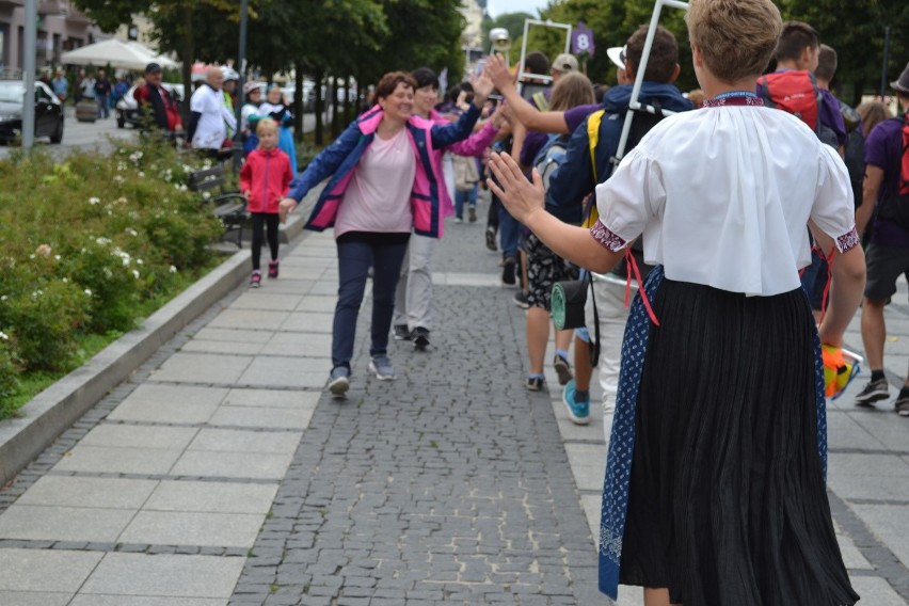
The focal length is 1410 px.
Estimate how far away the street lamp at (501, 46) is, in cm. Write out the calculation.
Opposite edges: (491, 29), (506, 62)
Actual size ≈ 21.1 cm
Apparent size = √((506 - 491)² + (62 - 29)²) = 36 px
Distance from the camera = focal length × actual size / apparent size = 1410 × 21.1 / 36 = 826.4 cm
